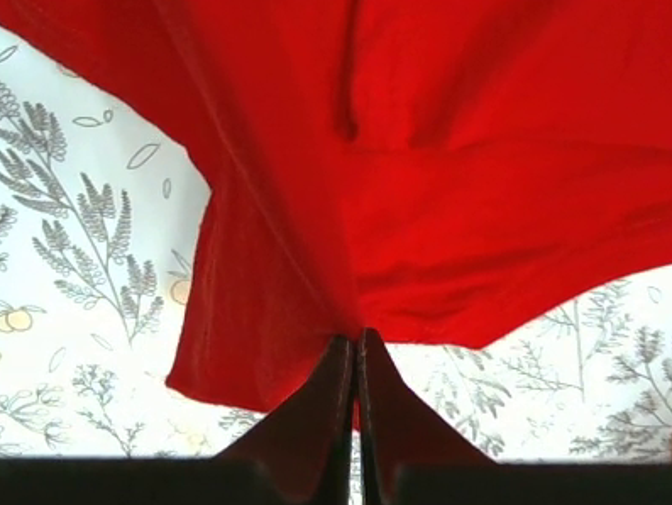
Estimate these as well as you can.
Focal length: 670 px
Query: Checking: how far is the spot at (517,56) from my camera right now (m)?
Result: It's about 0.21 metres away.
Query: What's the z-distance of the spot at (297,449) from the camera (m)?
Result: Approximately 0.08 metres.
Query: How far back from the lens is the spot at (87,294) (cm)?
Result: Maybe 24 centimetres.
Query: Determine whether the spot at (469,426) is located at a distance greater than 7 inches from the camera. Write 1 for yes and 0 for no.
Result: 1
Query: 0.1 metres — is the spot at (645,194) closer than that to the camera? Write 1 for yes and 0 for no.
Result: 0
